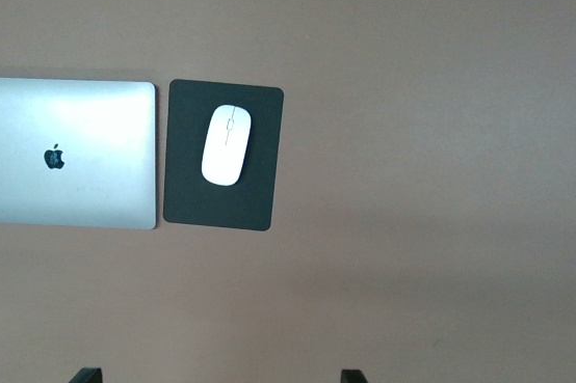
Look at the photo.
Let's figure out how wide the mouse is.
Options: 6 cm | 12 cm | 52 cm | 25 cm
6 cm

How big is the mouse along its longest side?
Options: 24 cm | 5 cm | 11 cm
11 cm

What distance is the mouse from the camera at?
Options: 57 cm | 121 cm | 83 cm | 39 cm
57 cm

